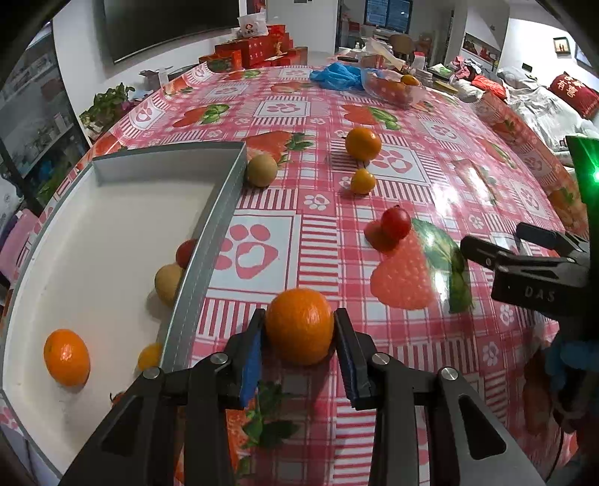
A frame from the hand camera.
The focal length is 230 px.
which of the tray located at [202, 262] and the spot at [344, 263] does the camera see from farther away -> The spot at [344, 263].
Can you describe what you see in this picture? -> My gripper is at an orange fruit on a pink patterned tablecloth, with a pale grey-rimmed tray on the left, more small fruits around, and another gripper on the right in what looks like a living room.
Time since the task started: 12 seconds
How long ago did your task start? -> 12 seconds ago.
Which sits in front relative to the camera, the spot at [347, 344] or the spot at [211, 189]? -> The spot at [347, 344].
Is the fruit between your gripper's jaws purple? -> No, it's orange.
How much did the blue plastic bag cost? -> I can't tell its cost from a photo.
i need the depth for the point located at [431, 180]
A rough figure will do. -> 20 cm.
